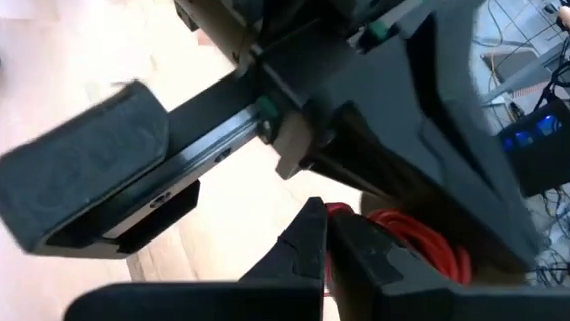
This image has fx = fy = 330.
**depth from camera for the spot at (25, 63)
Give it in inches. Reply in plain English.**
The distance between the lens and the spot at (25, 63) is 11.4 in.

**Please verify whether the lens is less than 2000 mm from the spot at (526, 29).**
No

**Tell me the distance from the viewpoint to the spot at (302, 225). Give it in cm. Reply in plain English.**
From the viewpoint of this photo, the spot at (302, 225) is 8.4 cm away.

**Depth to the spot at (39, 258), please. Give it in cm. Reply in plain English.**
The spot at (39, 258) is at a depth of 22.9 cm.

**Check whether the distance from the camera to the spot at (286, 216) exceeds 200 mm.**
Yes

